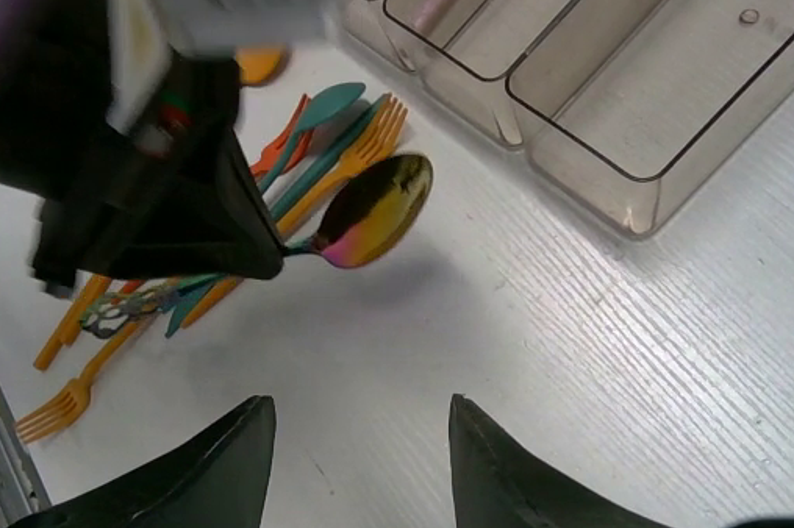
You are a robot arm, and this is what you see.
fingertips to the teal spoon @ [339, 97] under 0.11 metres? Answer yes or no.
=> no
